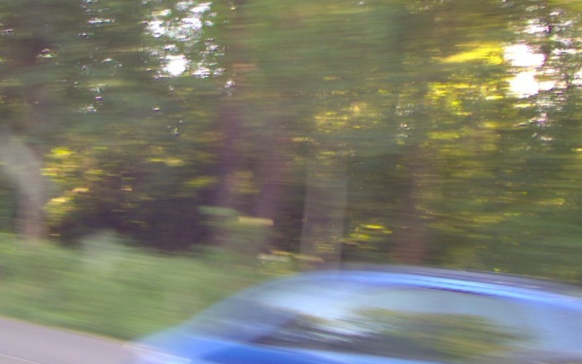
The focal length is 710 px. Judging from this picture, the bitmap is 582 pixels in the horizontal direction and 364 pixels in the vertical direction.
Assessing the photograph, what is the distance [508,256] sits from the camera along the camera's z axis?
12711 mm

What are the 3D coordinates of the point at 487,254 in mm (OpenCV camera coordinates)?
(3470, 1296, 13481)

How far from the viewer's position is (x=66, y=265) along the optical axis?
41.1ft

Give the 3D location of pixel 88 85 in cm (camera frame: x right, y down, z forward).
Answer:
(-386, -177, 1339)

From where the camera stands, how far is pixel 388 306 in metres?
4.91

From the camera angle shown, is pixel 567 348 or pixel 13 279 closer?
pixel 567 348

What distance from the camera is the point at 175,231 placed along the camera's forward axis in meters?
24.7

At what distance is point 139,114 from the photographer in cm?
1357

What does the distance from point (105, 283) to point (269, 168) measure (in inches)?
271

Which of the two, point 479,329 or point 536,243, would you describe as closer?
point 479,329

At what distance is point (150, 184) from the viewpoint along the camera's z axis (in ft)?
73.5

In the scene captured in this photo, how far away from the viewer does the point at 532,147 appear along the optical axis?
13.5 m

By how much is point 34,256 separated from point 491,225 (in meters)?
9.03

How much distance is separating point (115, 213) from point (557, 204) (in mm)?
16885

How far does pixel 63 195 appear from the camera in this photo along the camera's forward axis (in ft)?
86.0

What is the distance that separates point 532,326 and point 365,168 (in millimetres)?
10960

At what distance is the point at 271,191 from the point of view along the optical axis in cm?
1720

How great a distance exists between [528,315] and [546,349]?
0.23 meters

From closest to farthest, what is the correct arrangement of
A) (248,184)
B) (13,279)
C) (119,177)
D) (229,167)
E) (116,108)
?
(13,279) → (116,108) → (229,167) → (248,184) → (119,177)

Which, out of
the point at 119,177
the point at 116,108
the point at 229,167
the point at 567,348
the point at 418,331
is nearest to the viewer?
the point at 567,348

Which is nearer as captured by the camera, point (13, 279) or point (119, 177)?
point (13, 279)

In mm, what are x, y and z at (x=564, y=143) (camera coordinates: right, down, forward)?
(4572, -574, 13122)

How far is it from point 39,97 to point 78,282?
4866mm
